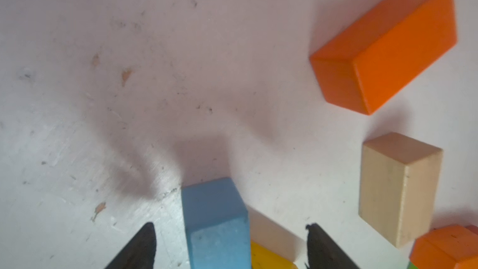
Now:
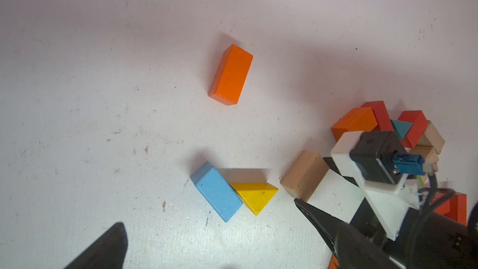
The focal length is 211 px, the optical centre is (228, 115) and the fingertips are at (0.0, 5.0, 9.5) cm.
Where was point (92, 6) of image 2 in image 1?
out of view
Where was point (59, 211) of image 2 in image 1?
out of view
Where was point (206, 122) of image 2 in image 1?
[272, 106]
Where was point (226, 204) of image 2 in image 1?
out of view
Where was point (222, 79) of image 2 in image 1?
[375, 48]
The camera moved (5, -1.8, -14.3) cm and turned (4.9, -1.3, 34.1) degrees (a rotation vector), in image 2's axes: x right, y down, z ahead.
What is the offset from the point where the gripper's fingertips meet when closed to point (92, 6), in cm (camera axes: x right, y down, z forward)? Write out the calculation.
Same point in image 1: out of view, so can't triangulate
Depth ≈ 21.9 cm
Right of the camera ≈ -14.1 cm
Down from the camera ≈ -10.5 cm
Offset = (right, down, depth) - fingertips = (-14.1, -10.5, 21.9) - (0.0, 5.0, 9.5) = (-14.1, -15.5, 12.4) cm
Would the fingertips close on that exact spot? no
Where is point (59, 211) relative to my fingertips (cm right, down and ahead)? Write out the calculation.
Same point in image 1: out of view, so can't triangulate
Depth ≈ 20.7 cm
Right of the camera ≈ -16.6 cm
Down from the camera ≈ 8.9 cm
Offset = (right, down, depth) - fingertips = (-16.6, 8.9, 20.7) - (0.0, 5.0, 9.5) = (-16.6, 3.9, 11.2) cm
Would the fingertips close on that exact spot? no
